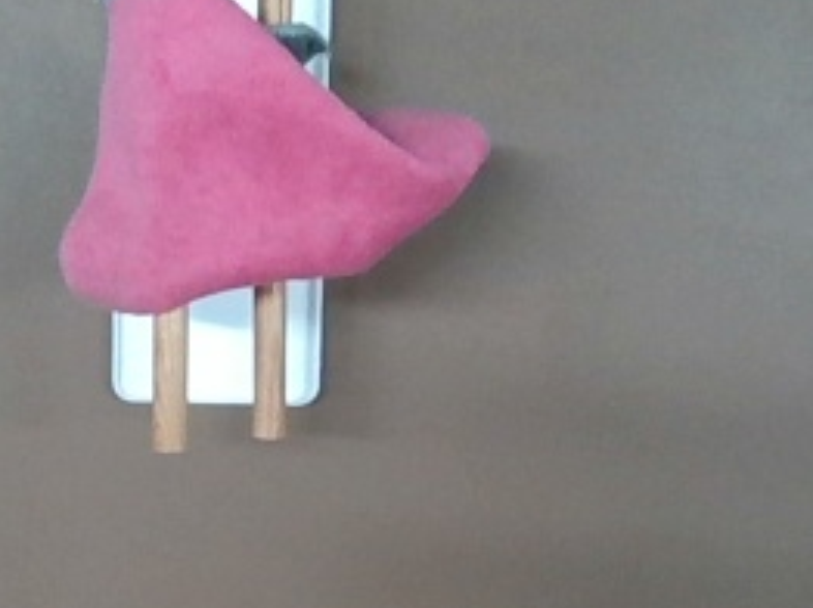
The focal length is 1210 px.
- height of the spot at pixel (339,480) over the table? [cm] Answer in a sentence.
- The spot at pixel (339,480) is 0.0cm above the table.
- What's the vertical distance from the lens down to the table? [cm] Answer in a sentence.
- The camera is 61.7cm above the table.
